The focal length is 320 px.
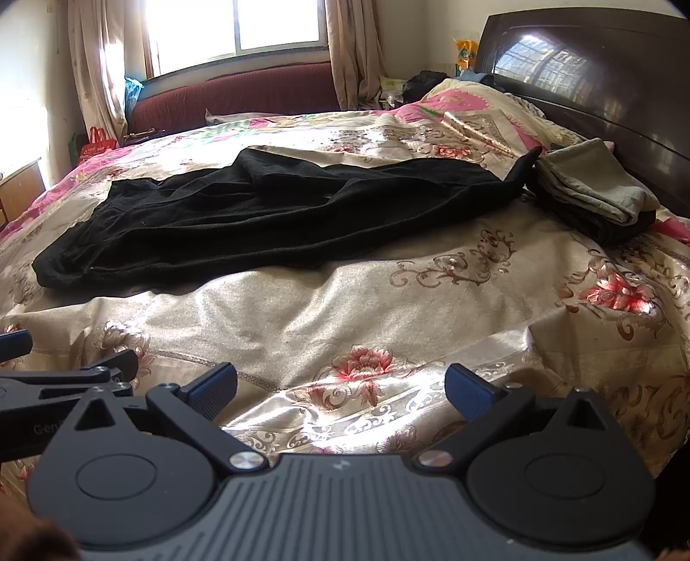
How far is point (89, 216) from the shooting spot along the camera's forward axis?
1.634 ft

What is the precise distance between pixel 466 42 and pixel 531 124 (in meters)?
1.123

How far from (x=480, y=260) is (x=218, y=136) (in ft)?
3.469

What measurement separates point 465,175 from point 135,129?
7.846ft

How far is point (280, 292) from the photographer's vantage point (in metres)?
0.274

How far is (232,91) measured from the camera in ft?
6.082

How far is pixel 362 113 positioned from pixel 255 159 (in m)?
0.916

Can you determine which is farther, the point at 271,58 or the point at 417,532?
the point at 271,58

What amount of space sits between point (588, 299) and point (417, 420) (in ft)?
0.736

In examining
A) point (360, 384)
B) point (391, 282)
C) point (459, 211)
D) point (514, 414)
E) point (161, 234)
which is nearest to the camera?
point (514, 414)

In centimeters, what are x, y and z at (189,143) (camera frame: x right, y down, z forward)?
(-54.4, -52.7, 98.4)

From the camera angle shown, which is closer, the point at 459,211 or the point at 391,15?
the point at 459,211

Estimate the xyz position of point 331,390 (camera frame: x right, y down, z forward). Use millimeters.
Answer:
(-5, 60, 184)

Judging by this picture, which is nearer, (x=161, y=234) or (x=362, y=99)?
(x=161, y=234)

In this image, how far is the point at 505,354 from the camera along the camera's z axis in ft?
0.526

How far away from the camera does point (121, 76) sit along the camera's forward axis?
1578 mm

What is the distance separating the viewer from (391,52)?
1896 mm

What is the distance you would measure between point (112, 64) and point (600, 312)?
2.813m

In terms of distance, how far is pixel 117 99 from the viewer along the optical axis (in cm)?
162.5

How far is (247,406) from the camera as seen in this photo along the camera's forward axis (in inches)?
7.62

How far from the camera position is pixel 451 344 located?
0.226 meters

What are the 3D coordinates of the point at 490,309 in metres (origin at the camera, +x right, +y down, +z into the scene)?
(0.129, 0.017, 0.253)

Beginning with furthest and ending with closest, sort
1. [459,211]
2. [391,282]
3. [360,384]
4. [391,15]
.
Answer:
[391,15]
[459,211]
[391,282]
[360,384]
